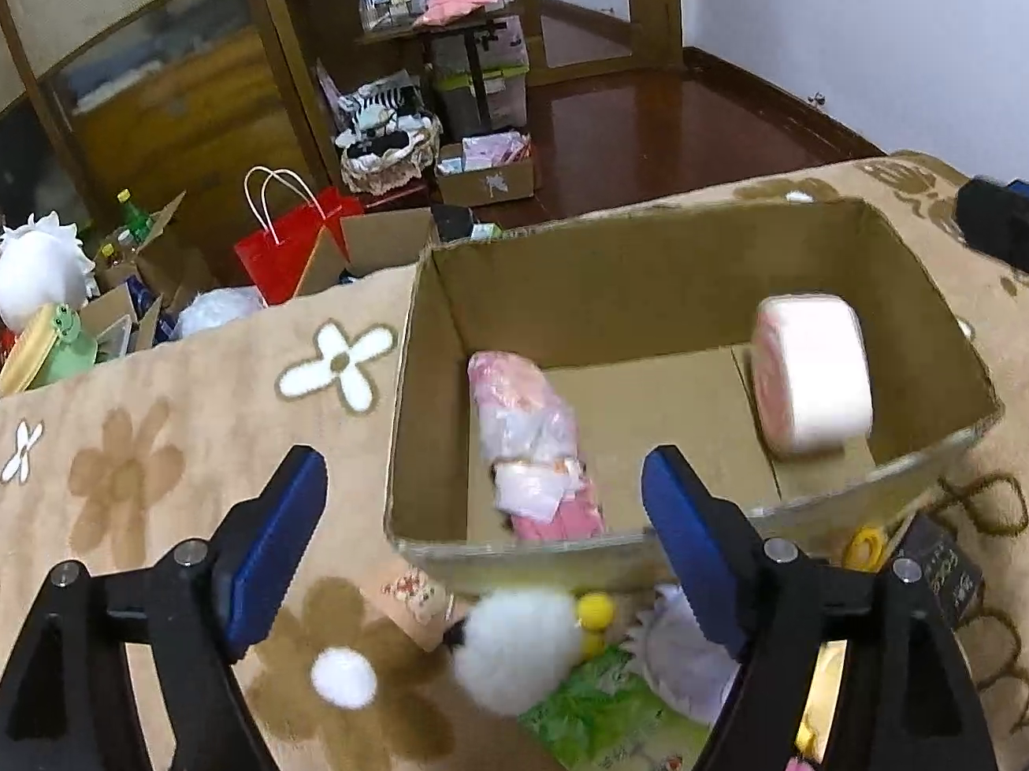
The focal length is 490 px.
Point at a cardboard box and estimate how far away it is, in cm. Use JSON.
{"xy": [633, 311], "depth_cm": 25.9}
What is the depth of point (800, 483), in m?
0.214
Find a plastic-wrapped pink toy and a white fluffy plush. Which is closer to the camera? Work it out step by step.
Plastic-wrapped pink toy: at (529, 439), depth ≈ 21.7 cm
White fluffy plush: at (524, 638), depth ≈ 16.1 cm
Compare the depths: 16.1 < 21.7
Closer: white fluffy plush
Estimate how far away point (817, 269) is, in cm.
23.1
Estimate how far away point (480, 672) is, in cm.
15.5
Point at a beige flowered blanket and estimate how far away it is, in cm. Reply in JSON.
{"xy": [121, 461], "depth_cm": 30.2}
